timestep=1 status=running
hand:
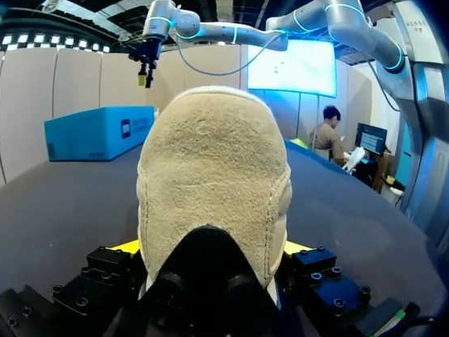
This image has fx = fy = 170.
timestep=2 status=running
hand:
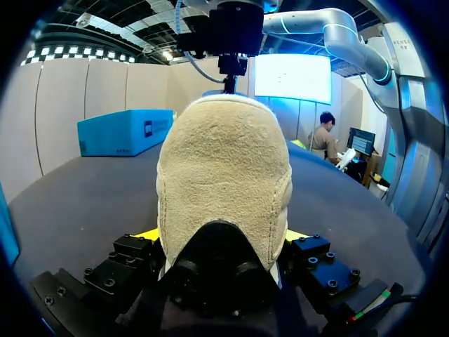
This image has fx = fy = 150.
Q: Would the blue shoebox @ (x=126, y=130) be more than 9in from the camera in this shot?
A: Yes
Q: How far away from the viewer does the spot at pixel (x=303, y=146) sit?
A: 69in
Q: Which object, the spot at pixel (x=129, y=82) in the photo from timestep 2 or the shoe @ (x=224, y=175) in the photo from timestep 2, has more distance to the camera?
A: The spot at pixel (x=129, y=82) in the photo from timestep 2
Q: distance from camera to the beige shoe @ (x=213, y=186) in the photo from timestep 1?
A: 3in
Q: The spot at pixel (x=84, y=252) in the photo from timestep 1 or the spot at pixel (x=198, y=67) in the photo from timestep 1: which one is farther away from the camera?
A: The spot at pixel (x=198, y=67) in the photo from timestep 1
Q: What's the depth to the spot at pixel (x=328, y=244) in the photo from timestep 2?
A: 3in
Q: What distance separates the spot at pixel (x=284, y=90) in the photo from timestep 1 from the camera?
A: 66in
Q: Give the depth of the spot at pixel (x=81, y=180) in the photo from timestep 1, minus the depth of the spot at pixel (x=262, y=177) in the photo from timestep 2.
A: 7in
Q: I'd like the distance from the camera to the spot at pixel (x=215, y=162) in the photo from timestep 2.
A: 3in
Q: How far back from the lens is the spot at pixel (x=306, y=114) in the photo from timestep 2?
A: 74in
